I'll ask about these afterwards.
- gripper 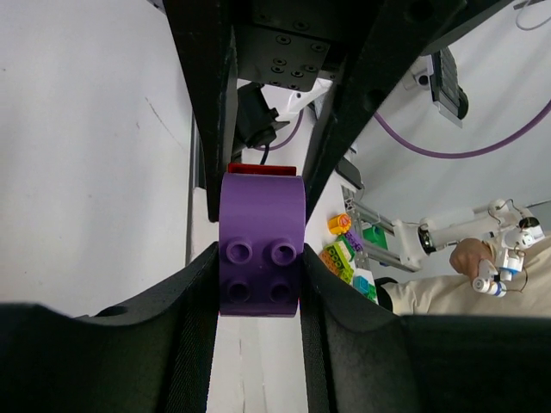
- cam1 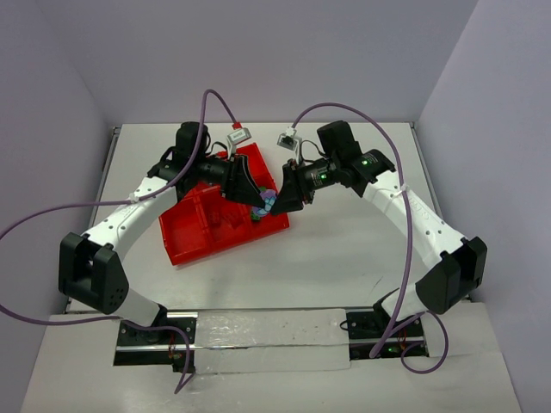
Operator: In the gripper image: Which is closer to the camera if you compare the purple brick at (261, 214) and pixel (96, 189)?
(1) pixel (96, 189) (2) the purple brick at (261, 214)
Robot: (2)
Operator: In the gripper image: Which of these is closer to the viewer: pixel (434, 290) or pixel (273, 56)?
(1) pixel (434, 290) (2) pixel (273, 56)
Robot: (2)
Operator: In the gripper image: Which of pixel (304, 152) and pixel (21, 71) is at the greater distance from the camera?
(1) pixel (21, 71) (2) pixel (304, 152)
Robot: (2)
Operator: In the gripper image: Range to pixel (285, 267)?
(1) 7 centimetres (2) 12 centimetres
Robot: (2)
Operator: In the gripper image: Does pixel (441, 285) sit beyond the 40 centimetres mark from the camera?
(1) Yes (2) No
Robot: (1)
